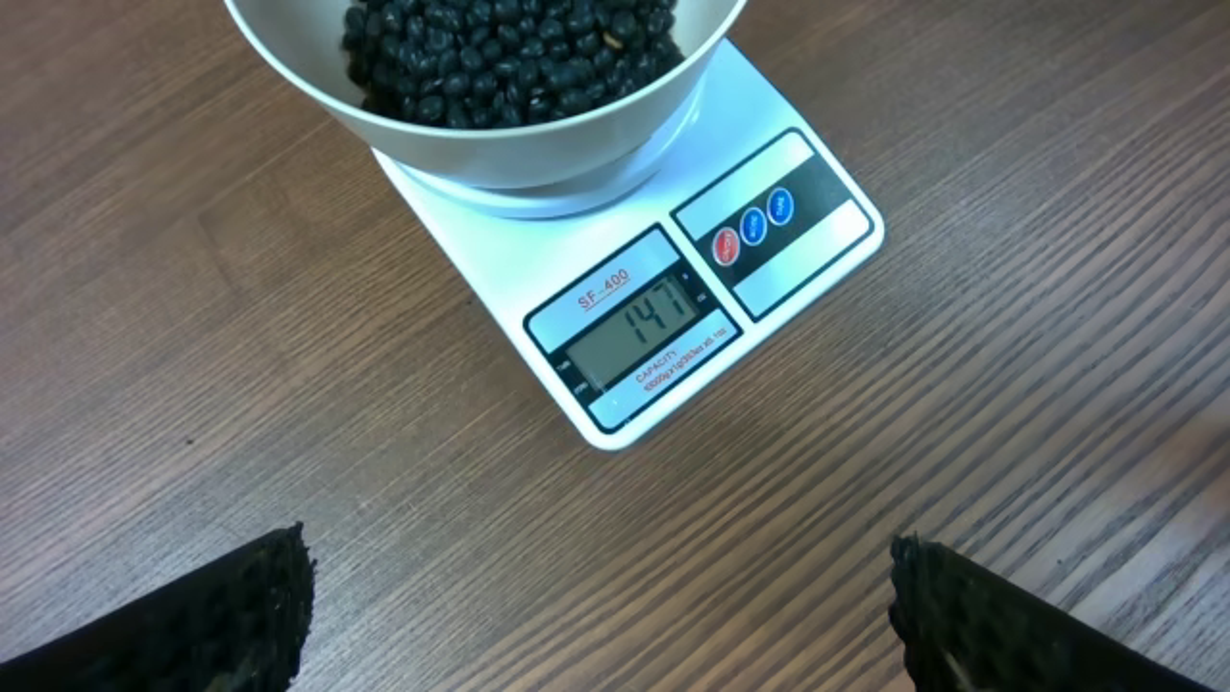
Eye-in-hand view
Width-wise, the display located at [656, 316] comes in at 2.0 cm.
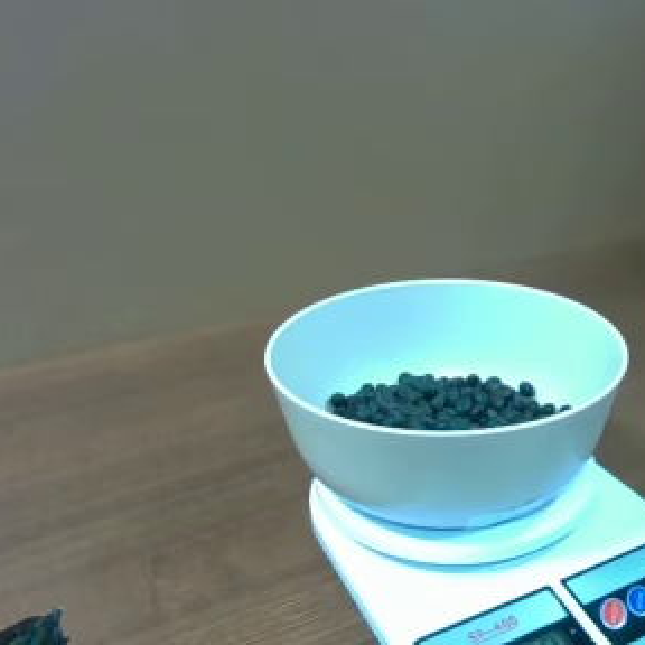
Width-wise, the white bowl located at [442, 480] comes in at 13.5 cm.
